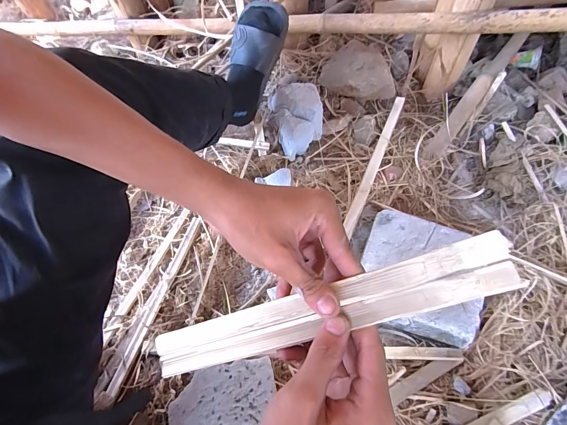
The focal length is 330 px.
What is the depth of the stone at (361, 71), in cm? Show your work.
Edge pixels: (318, 80), (394, 80)
Real span ~ 19.7 cm
Apparent span = 394 - 318 = 76 px
Distance = focal length * real span / apparent span = 330 * 19.7 / 76 = 85.5 cm
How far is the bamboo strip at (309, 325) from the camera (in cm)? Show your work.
Edge pixels: (162, 366), (518, 274)
Real span ~ 28.9 cm
Apparent span = sqrt((518 - 162)**2 + (366 - 274)**2) = 368 px
Distance = focal length * real span / apparent span = 330 * 28.9 / 368 = 25.9 cm
